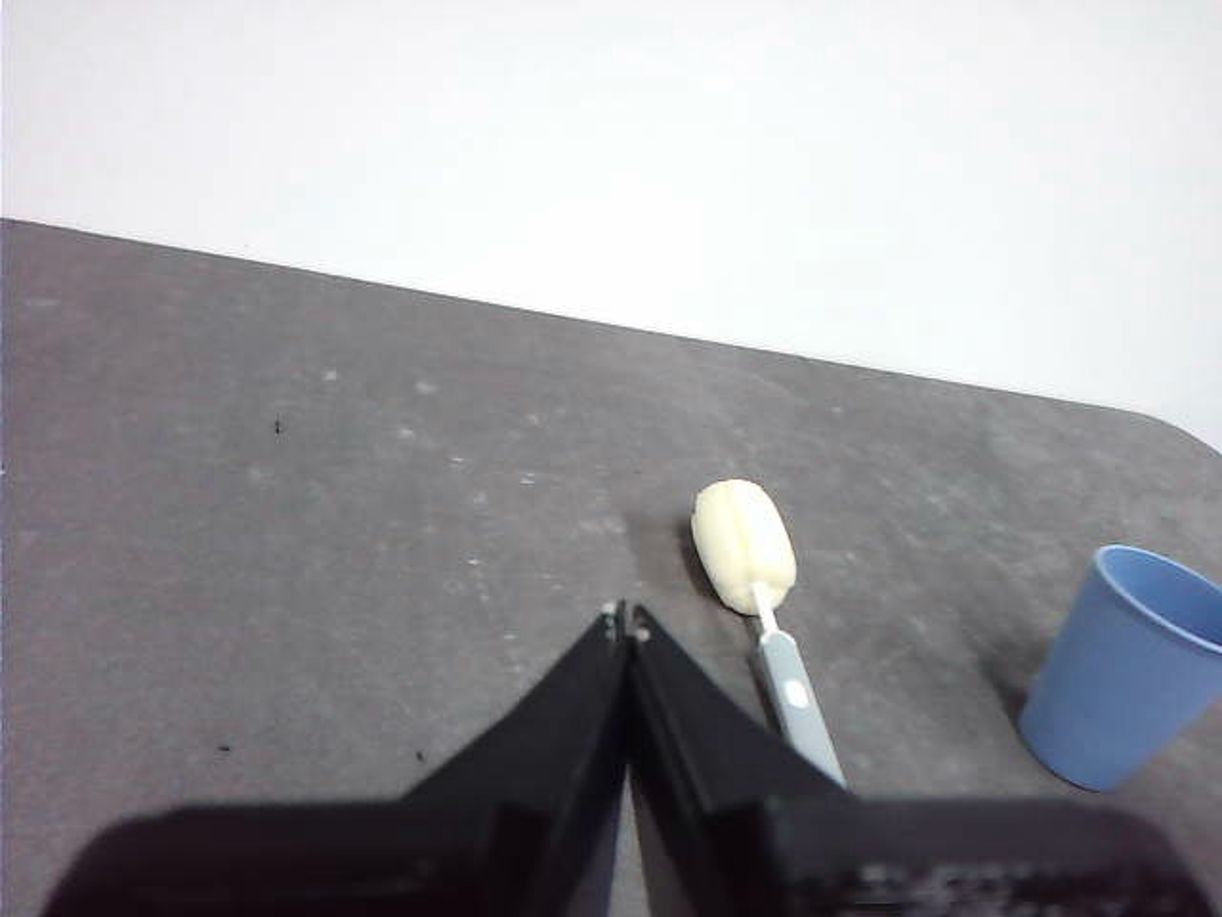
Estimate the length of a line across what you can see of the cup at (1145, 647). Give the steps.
Real span ≈ 12.7 cm
Opposite edges: (1078, 785), (1186, 567)
Span in the image = sqrt((1186 - 1078)^2 + (785 - 567)^2) = 243 px
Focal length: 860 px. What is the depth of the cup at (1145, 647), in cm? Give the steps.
Depth = focal length * real span / span in the image = 860 * 12.7 / 243 = 44.9 cm
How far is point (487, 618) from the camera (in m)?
0.436
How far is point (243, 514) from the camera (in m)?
0.454
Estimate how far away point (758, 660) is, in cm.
46.0
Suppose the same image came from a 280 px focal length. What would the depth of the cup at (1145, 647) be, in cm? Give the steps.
Depth = focal length * real span / span in the image = 280 * 12.7 / 243 = 14.6 cm
